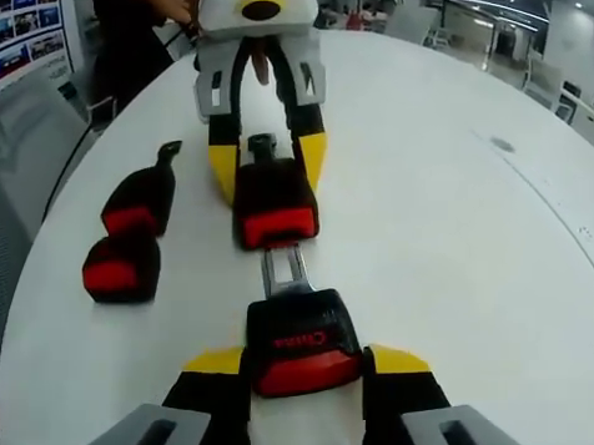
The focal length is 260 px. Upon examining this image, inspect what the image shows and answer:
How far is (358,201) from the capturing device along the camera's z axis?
0.654ft

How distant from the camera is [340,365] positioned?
3.79 inches

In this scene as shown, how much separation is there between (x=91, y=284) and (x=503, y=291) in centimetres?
26.9

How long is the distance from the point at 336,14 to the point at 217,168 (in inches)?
188.55

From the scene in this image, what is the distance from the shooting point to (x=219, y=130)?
0.565 ft

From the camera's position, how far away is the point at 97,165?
0.925ft

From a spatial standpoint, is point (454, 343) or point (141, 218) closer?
point (454, 343)

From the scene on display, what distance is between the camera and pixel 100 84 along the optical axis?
1.15m

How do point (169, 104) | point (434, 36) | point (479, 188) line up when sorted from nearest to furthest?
point (479, 188) → point (169, 104) → point (434, 36)

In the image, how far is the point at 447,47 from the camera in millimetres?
3109

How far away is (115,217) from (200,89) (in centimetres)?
11.0

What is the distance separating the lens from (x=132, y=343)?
4.76 inches

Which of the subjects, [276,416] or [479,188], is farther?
[479,188]

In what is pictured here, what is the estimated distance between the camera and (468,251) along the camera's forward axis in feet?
0.53

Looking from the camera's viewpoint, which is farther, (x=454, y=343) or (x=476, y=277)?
(x=476, y=277)

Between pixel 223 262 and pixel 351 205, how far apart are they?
102 mm

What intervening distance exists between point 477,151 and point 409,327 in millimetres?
264

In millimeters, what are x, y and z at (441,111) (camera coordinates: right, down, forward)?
(233, -184, 356)

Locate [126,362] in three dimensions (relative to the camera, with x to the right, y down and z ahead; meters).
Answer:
(-0.098, 0.078, 0.112)

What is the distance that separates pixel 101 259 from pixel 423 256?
20.6 cm

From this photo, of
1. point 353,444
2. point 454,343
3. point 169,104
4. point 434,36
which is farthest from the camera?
point 434,36

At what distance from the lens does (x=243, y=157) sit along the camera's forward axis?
25.2 centimetres

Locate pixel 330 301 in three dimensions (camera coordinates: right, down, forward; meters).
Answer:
(0.016, 0.037, 0.122)
